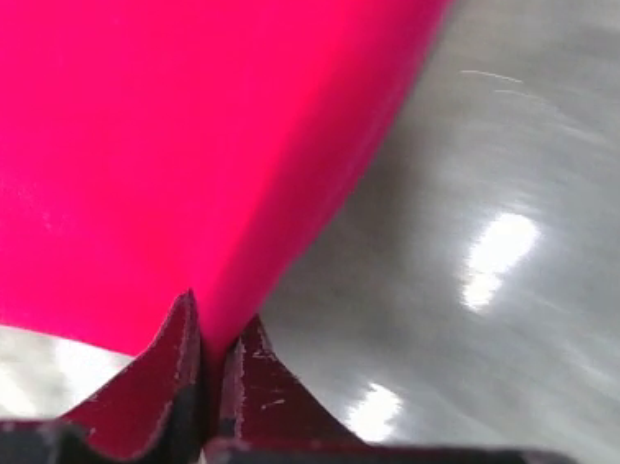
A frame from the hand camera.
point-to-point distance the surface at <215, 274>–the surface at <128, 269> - 2 centimetres
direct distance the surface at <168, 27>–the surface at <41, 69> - 3 centimetres
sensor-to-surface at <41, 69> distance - 14 centimetres
